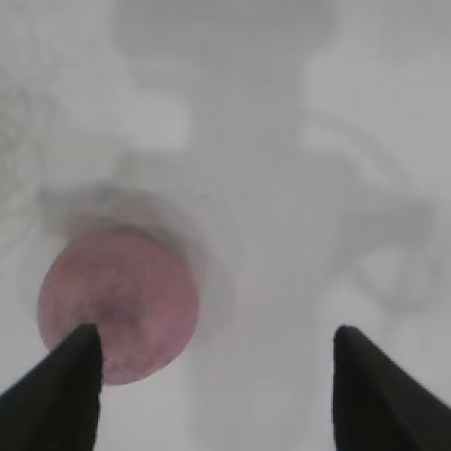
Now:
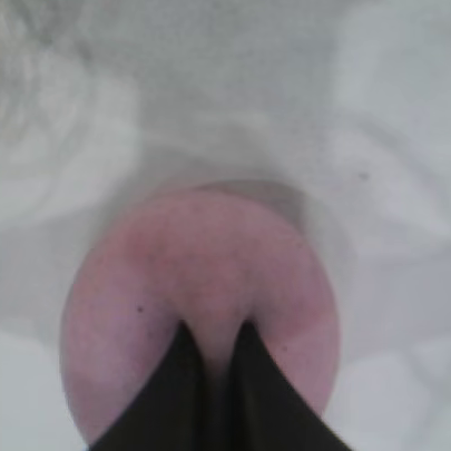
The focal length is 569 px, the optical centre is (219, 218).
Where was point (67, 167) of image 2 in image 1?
[37, 211]
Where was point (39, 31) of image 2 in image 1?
[13, 139]
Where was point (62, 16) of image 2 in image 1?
[24, 129]
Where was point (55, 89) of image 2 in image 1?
[25, 169]
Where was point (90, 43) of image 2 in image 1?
[41, 142]
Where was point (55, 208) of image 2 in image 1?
[33, 235]
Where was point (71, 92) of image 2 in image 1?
[34, 169]
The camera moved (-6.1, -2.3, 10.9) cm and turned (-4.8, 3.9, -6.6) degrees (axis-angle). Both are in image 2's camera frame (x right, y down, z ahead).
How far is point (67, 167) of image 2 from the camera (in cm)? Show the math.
In image 1: (37, 211)
Lens distortion: small
Without the rotation = (37, 211) rotated by (4.8, -3.9, 6.6) degrees = (-3, 139)
Shift in x = -3 - 67 = -70 px
Pixels from centre = -3 - 219 = -222 px
Depth = (focal length * move right - pixels from centre * move ahead) / shift = (569 * (-6.1) - (-222) * 10.9) / (-70) = (-3470.9 - (-2419.8)) / (-70) = -1051.1 / (-70) = 15.0 cm
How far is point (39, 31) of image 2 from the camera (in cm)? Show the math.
In image 1: (13, 139)
Lens distortion: small
Without the rotation = (13, 139) rotated by (4.8, -3.9, 6.6) degrees = (-22, 60)
Shift in x = -22 - 39 = -61 px
Pixels from centre = -22 - 219 = -241 px
Depth = (focal length * move right - pixels from centre * move ahead) / shift = (569 * (-6.1) - (-241) * 10.9) / (-61) = (-3470.9 - (-2626.9)) / (-61) = -844 / (-61) = 13.8 cm
